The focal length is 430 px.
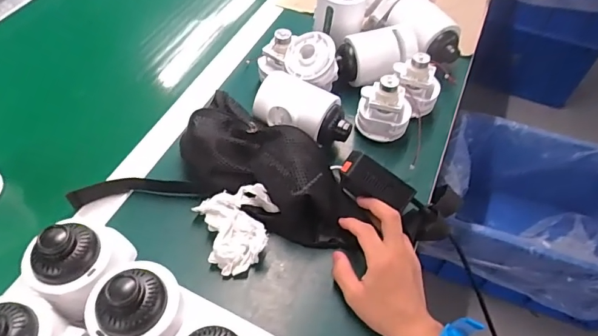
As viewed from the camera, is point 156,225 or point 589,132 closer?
point 156,225

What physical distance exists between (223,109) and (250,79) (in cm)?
13.0

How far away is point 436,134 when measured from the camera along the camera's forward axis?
57.6 cm

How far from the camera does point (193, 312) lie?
398mm

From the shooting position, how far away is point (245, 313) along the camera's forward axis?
0.445 m

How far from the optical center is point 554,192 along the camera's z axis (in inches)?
45.27

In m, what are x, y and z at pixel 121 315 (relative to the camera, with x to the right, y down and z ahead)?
(-0.139, 0.115, 0.337)

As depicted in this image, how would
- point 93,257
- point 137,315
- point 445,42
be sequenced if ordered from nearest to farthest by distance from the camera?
point 137,315, point 93,257, point 445,42

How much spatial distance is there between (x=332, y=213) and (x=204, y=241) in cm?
14.9

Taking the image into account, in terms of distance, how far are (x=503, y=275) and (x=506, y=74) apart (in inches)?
28.13

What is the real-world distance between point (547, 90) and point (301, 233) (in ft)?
3.895

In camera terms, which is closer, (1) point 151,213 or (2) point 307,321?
(2) point 307,321

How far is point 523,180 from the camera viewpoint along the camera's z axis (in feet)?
3.856

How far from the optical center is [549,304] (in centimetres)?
97.9

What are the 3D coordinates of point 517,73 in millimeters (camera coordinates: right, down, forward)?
(701, -303, 1386)

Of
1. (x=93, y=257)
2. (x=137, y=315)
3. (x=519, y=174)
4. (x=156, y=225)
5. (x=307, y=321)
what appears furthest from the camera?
(x=519, y=174)

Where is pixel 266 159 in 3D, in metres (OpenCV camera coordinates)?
(-0.036, -0.009, 0.478)

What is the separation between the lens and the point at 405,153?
22.26 inches

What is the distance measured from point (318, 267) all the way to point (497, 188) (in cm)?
91.8

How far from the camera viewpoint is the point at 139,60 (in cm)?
71.6

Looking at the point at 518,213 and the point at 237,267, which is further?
the point at 518,213

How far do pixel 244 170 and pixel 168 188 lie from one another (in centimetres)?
10.8

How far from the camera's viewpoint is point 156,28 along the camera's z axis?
74.3 cm
